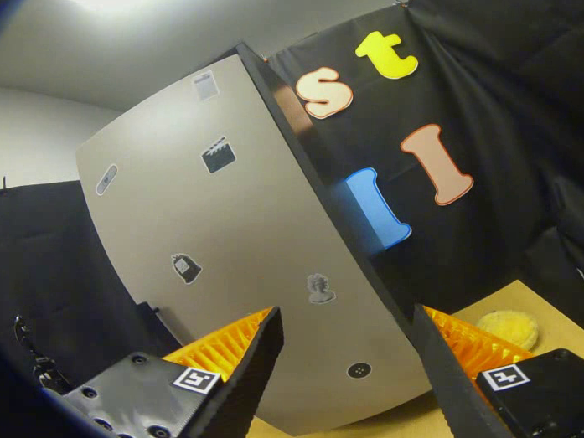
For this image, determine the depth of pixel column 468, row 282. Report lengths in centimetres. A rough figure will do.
Depth: 82cm.
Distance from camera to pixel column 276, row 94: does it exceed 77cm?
Nope.
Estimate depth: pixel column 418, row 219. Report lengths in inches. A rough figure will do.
It's roughly 34in from the lens.
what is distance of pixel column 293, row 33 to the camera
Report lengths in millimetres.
Pixel column 293, row 33 sits about 1045mm away.
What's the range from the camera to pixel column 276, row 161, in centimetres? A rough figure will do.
Roughly 38cm.
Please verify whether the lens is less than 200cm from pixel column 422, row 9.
Yep.
